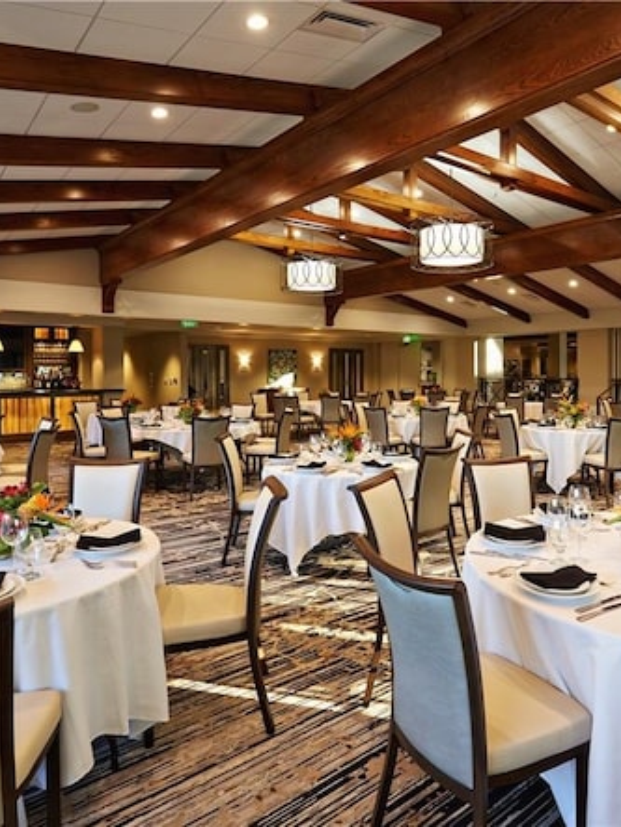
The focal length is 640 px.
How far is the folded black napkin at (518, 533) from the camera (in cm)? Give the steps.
Edge pixels: (483, 531), (545, 534)
Real size: about 25.2 cm
Size in pixels = sqrt((545 - 483)^2 + (534 - 531)^2) = 62 px
Distance from the camera = focal length * real size / size in pixels = 640 * 25.2 / 62 = 260.1 cm
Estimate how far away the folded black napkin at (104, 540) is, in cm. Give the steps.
Edge pixels: (75, 544), (141, 536)
Real size: about 25.6 cm
Size in pixels = sqrt((141 - 75)^2 + (544 - 536)^2) = 66 px
Distance from the camera = focal length * real size / size in pixels = 640 * 25.6 / 66 = 248.2 cm
